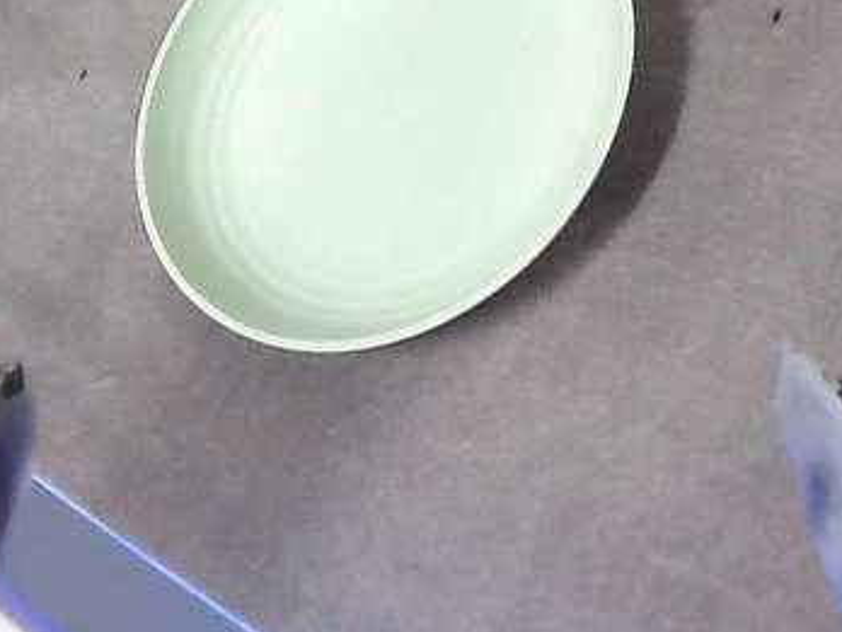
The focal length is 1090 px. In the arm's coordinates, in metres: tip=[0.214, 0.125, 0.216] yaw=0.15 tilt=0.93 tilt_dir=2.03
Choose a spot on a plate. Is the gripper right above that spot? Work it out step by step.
Plate: at (388, 90)
Going straight down, the gripper lands at: (700, 612)
Offset right in the picture: about -0.092 m
Offset up in the picture: about 0.187 m
Picture right, in the arm's axes = (cos(yaw), sin(yaw)) = (cos(0.15), sin(0.15)) = (0.989, 0.149)
Picture up, in the arm's axes = (-sin(yaw), cos(yaw)) = (-0.149, 0.989)
Move = offset right * picture right + offset up * picture up = -0.092 * (0.989, 0.149) + 0.187 * (-0.149, 0.989) = (-0.119, 0.171) m
Target = tip + move = (0.214, 0.125) + (-0.119, 0.171) = (0.095, 0.296) m
Length of the move = sqrt((-0.119)^2 + 0.171^2) = 0.208 m
Lined up (within 0.02 m)? 0.208 >= 0.02, so no
